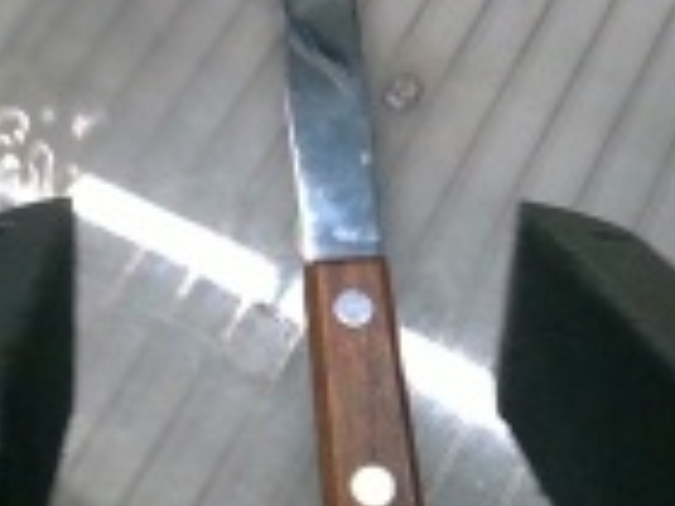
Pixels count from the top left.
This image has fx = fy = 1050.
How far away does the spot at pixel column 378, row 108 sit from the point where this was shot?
roughly 196 millimetres
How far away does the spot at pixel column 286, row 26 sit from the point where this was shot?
roughly 195 millimetres
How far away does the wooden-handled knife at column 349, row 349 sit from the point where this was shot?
roughly 170 millimetres
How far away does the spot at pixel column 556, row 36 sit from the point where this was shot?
roughly 203 millimetres
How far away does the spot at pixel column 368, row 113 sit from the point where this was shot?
roughly 190 millimetres
